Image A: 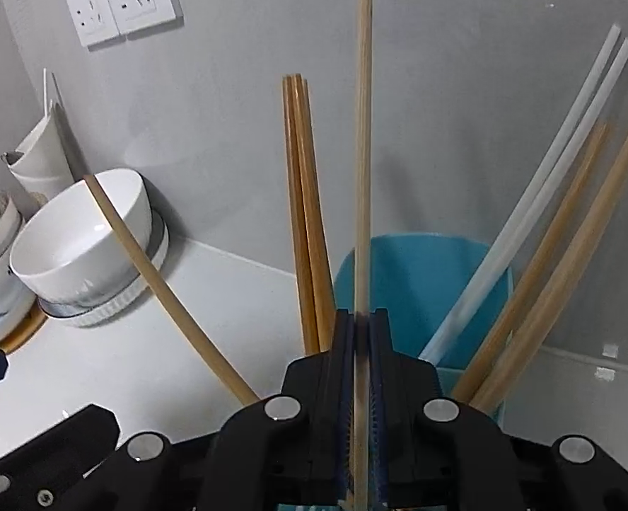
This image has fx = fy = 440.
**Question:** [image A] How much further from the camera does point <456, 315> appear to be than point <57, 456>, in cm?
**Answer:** The gap is 9.5 cm.

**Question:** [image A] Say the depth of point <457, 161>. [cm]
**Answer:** Its depth is about 21.9 cm.

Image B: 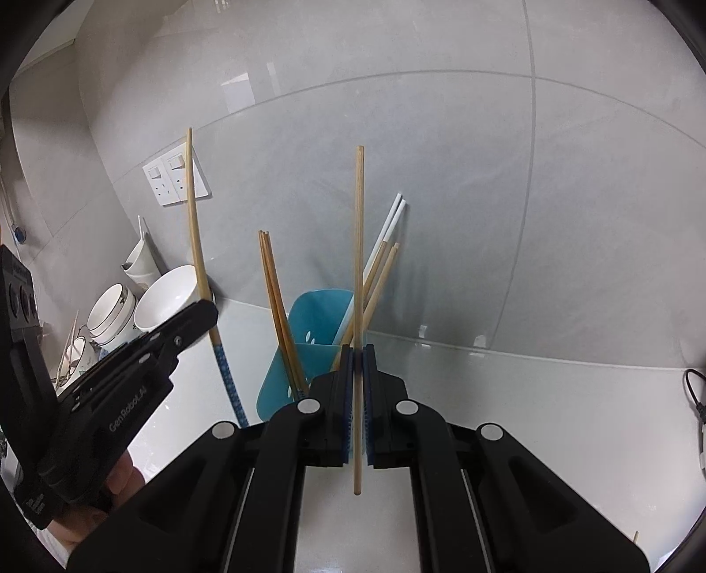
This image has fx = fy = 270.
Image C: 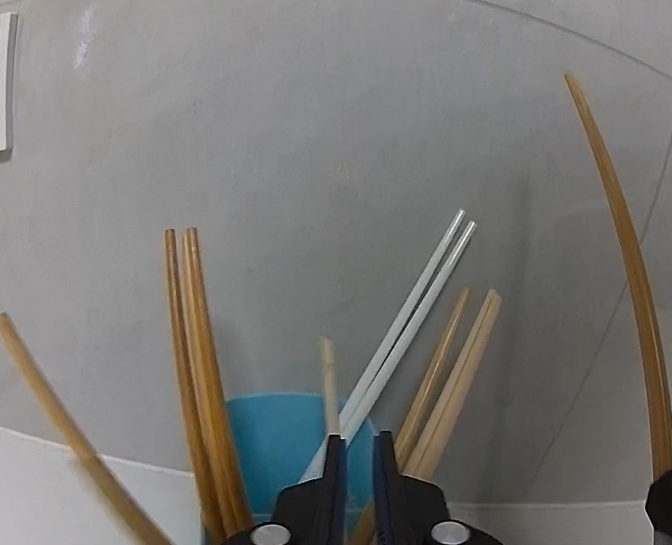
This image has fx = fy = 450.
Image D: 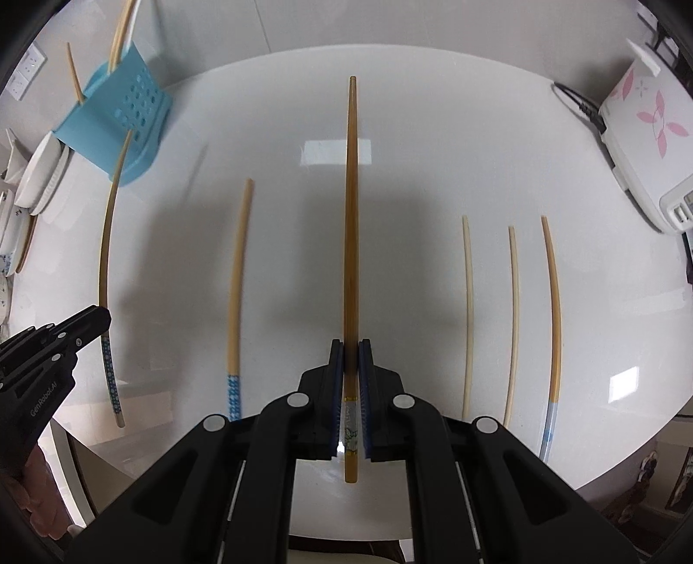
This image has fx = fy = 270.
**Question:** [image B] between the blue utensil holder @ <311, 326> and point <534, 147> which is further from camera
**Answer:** I'd go with the blue utensil holder @ <311, 326>.

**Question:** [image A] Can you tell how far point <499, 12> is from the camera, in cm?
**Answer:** That's 15.3 cm.

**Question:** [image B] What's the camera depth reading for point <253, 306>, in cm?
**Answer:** 50.0 cm or so.

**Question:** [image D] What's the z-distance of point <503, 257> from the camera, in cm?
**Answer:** Close to 19.4 cm.

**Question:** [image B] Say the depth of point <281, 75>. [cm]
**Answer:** About 18.5 cm.

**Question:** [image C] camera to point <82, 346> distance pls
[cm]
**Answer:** Around 26.6 cm.

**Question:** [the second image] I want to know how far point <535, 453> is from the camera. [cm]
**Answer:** It's 23.0 cm away.

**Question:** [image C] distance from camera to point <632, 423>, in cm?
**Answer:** It's 27.7 cm away.

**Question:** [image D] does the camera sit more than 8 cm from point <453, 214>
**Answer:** Yes

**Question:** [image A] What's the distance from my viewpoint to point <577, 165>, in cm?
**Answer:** Maybe 17.3 cm.

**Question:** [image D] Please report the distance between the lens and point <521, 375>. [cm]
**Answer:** About 17.4 cm from the camera.

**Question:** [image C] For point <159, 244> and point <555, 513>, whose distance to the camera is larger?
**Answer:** The farther one is point <555, 513>.

